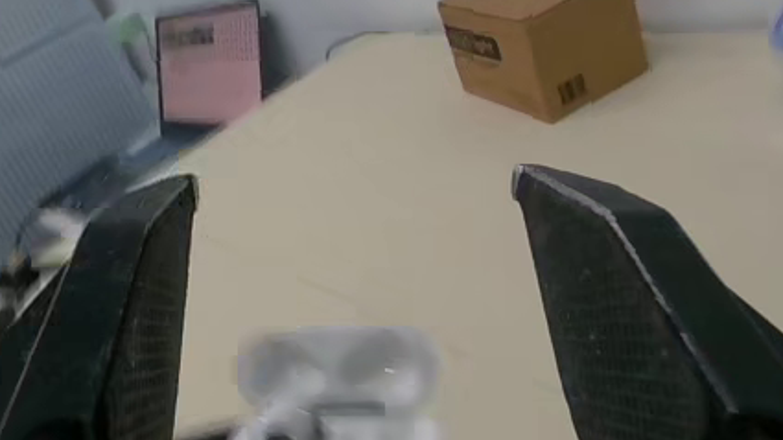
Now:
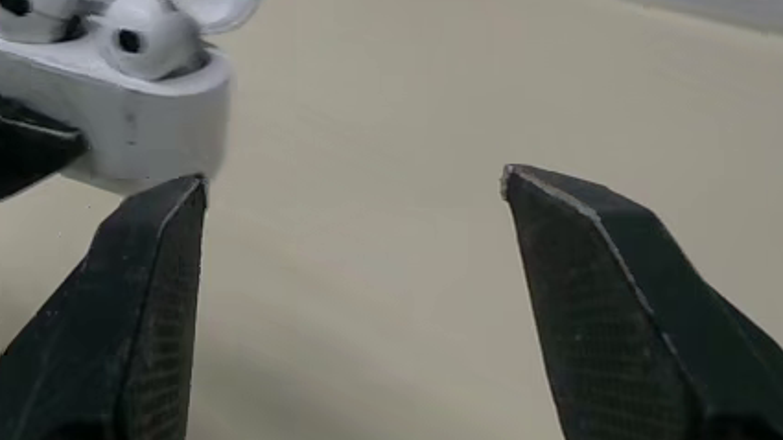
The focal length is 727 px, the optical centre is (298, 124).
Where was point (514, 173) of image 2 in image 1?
on the gripper
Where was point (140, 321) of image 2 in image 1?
on the gripper
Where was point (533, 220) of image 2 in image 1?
on the gripper
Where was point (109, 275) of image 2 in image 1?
on the gripper
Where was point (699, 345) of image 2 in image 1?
on the gripper
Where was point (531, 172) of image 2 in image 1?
on the gripper
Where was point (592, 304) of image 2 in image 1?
on the gripper
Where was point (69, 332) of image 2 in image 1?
on the gripper
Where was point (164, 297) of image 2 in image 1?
on the gripper
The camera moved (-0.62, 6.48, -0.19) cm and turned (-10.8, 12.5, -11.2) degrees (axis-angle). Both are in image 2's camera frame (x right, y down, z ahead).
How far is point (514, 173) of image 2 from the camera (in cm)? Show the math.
Match in image 1: it moves with the camera, so can't triangulate
Estimated depth: about 10.1 cm
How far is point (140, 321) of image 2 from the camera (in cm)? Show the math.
Match in image 1: it moves with the camera, so can't triangulate
Estimated depth: about 6.7 cm
